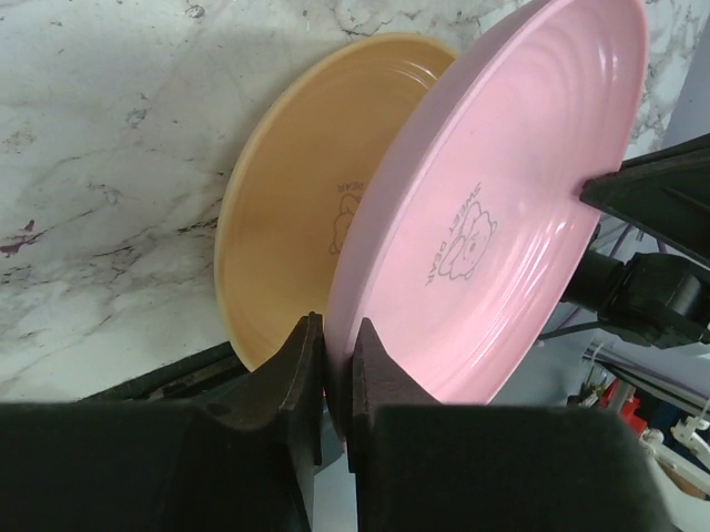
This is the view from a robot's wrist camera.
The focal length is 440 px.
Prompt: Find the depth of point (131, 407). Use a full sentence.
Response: Seen from the camera, point (131, 407) lies at a depth of 3.4 cm.

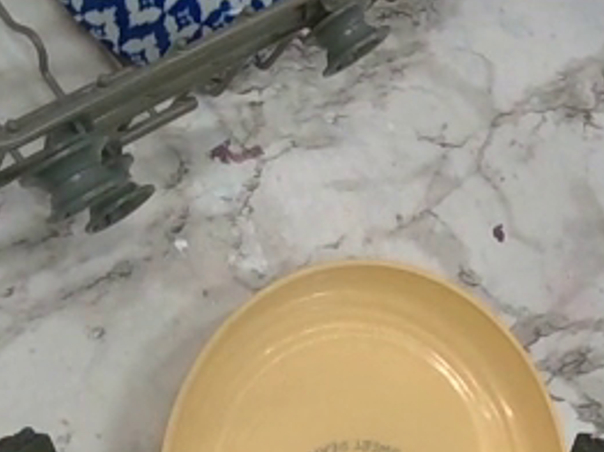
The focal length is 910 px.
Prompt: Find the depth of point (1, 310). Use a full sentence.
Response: Seen from the camera, point (1, 310) lies at a depth of 34.2 cm.

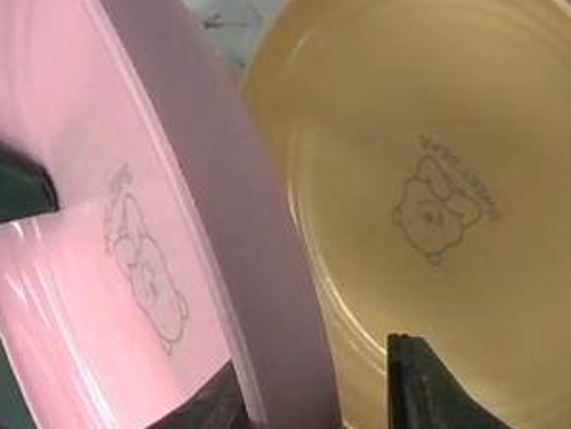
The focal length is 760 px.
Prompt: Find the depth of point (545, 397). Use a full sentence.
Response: Seen from the camera, point (545, 397) lies at a depth of 26.4 cm.

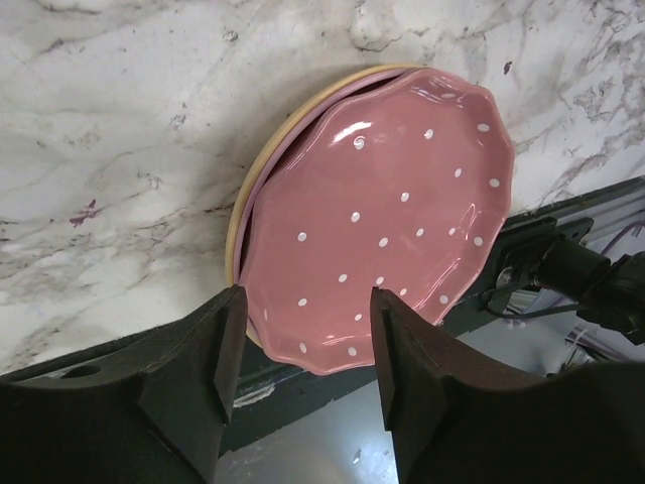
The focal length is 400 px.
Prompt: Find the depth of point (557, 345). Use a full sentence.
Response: Seen from the camera, point (557, 345) lies at a depth of 73.3 cm.

